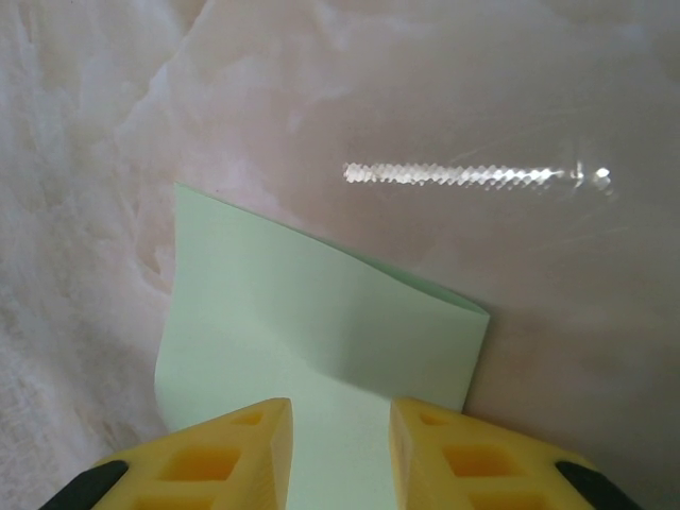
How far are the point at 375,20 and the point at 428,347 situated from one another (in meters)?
0.063

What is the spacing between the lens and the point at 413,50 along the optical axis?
7.2cm

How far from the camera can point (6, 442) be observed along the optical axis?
0.349 m

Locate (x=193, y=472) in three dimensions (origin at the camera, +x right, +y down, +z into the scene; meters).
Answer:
(-0.025, 0.037, 0.071)

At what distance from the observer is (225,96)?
0.100 metres

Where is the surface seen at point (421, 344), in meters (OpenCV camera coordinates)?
(0.017, 0.017, 0.086)

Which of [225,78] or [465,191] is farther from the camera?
[225,78]

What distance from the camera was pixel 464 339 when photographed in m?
0.080

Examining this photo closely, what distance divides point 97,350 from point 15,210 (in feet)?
0.277

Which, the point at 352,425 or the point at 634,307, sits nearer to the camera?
the point at 634,307

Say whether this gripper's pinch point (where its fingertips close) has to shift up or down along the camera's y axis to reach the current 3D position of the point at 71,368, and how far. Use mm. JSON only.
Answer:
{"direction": "down", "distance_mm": 20}

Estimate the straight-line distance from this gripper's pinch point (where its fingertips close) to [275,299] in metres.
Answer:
0.034

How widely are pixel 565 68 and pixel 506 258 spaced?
0.030 meters

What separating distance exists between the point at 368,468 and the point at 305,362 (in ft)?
0.099

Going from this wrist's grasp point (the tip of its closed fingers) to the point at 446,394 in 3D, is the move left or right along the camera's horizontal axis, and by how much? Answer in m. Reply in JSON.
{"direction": "right", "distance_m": 0.021}

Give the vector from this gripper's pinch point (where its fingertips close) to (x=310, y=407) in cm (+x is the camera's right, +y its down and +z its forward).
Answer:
(-0.8, 0.4, 1.7)

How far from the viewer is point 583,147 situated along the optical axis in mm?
61

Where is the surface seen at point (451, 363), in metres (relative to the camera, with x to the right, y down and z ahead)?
(0.022, 0.021, 0.083)

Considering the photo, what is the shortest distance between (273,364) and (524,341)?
67 mm

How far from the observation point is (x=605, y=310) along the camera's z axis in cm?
6.5

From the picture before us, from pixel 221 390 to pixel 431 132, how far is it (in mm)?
103

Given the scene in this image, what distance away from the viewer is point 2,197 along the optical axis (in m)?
0.209

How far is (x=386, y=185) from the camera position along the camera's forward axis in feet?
0.267

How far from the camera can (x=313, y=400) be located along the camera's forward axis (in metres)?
0.109

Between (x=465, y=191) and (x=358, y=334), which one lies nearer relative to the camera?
(x=465, y=191)
